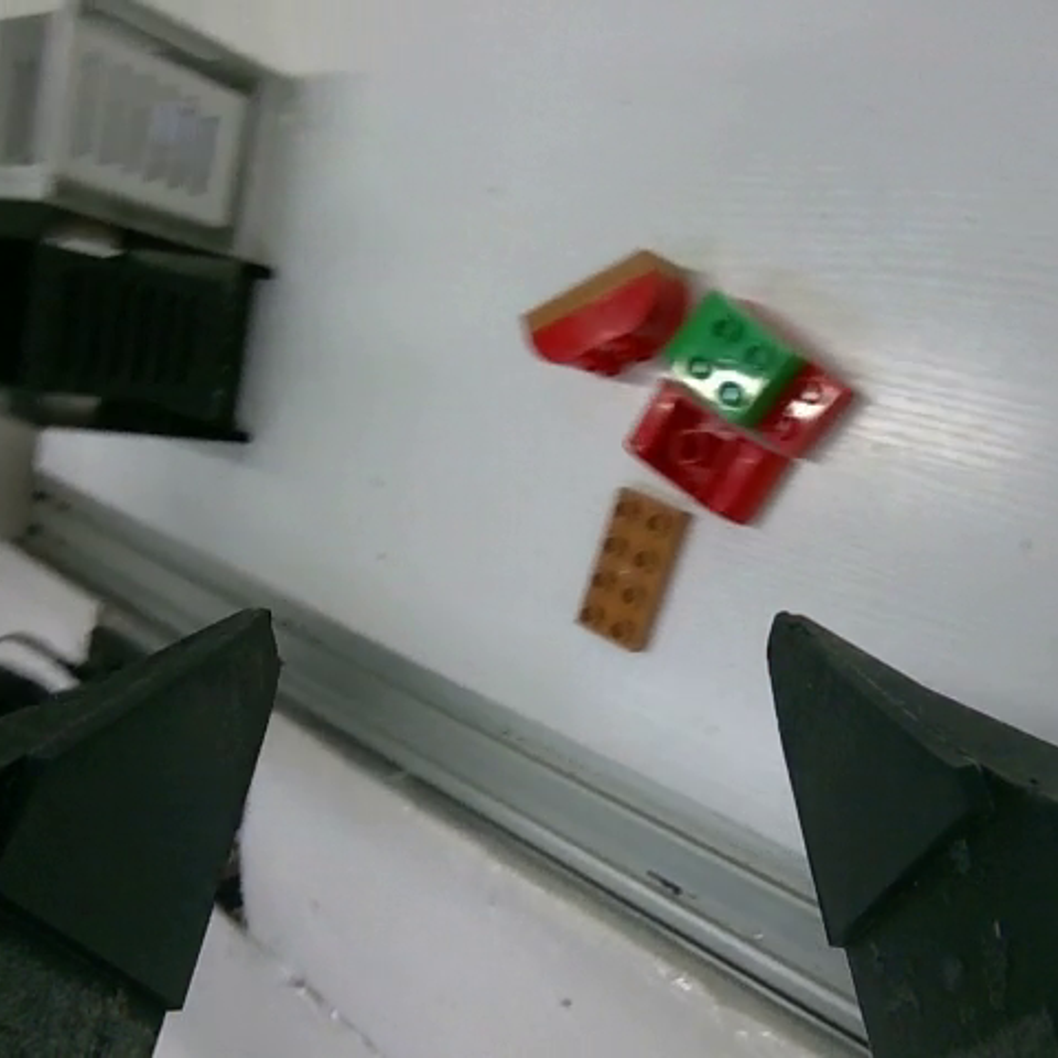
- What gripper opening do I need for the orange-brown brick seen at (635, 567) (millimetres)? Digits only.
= 35
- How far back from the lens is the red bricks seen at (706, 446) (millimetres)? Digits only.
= 330
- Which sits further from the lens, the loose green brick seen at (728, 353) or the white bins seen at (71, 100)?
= white bins
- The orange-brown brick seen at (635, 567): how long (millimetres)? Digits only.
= 64
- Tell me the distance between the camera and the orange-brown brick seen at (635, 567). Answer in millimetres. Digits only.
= 361
